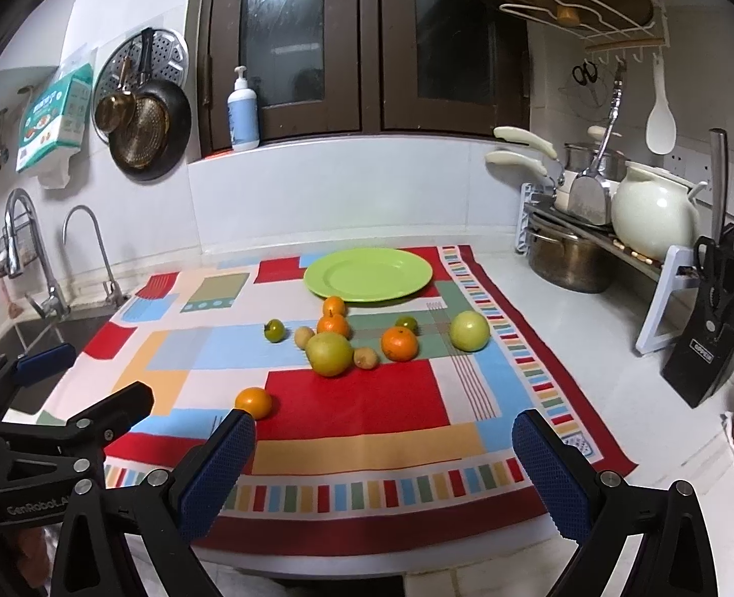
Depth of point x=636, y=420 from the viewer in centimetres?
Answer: Around 22.8 centimetres.
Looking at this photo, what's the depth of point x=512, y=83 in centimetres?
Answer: 54.4 centimetres.
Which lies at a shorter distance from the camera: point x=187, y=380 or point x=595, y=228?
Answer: Looks like point x=187, y=380.
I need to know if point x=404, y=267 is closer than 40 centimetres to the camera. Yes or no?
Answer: no
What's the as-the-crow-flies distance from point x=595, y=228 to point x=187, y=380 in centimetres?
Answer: Roughly 64.3 centimetres.
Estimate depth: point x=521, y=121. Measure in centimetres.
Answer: Looks like 59.1 centimetres.
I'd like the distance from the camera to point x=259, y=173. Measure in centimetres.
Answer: That's 56.6 centimetres.
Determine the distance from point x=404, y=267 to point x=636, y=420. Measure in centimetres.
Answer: approx 44.9 centimetres
